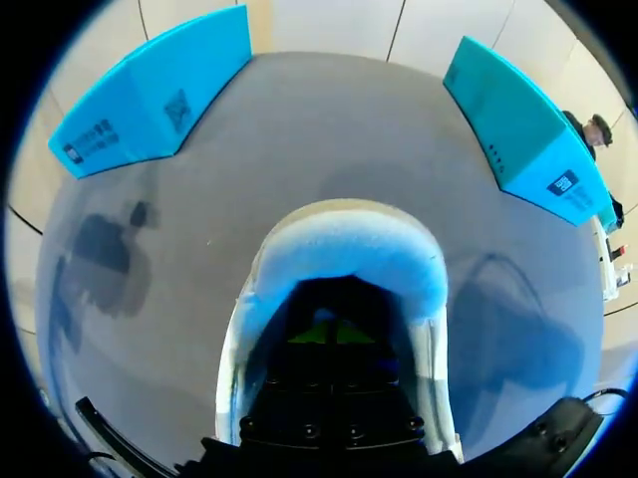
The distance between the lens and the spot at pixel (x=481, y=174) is 21.0 cm.
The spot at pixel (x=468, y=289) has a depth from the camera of 15.8 cm.
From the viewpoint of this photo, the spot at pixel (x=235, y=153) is 18.3 cm away.
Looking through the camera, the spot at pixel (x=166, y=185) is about 16.5 cm away.
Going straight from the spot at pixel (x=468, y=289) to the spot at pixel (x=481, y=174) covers 15.8 cm.
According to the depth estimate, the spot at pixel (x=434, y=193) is 18.8 cm from the camera.
